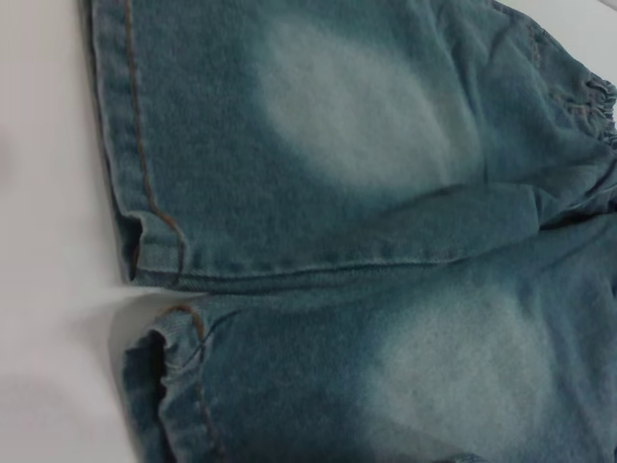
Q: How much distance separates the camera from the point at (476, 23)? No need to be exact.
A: 40 centimeters.
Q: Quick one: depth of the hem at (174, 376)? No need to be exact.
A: 18 centimeters.
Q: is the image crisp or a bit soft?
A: A bit soft
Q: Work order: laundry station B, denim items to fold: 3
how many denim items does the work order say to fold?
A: The work order says to fold 3 denim items.
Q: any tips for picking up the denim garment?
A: Pinch a fold of the fabric gently and lift slowly so it doesn't bunch up.
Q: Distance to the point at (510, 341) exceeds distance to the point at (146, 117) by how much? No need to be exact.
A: 10 centimeters.
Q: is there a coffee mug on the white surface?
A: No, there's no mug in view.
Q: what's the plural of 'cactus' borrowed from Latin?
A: Cacti
